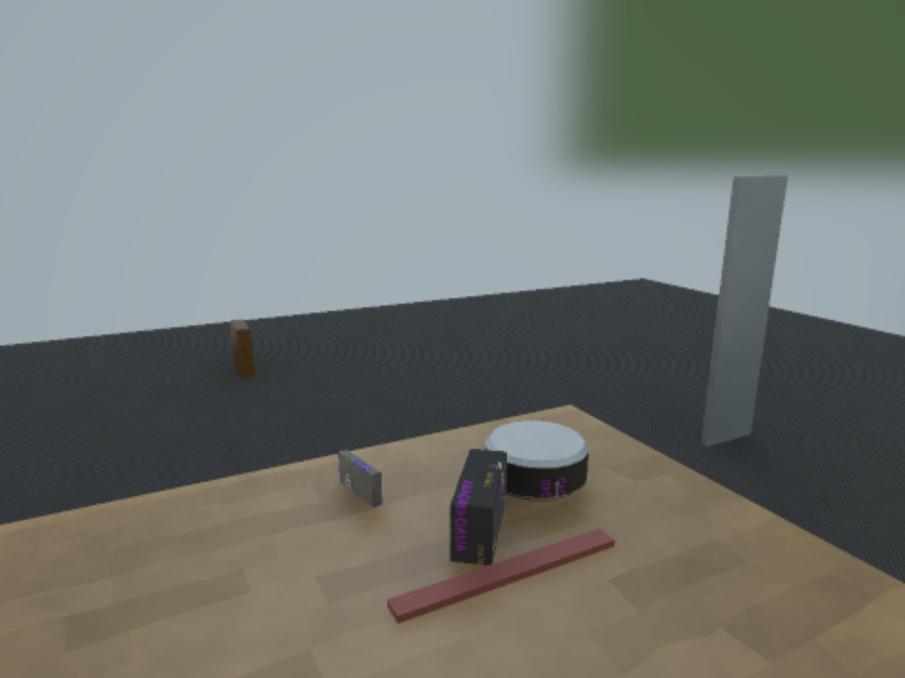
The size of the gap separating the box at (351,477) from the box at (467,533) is 0.06 metres.
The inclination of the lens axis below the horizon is 16°.
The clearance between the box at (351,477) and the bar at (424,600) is 0.11 metres.
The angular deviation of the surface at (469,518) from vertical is 0°.
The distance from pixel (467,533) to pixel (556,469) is 0.10 metres.
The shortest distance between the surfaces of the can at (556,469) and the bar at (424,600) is 0.05 metres.
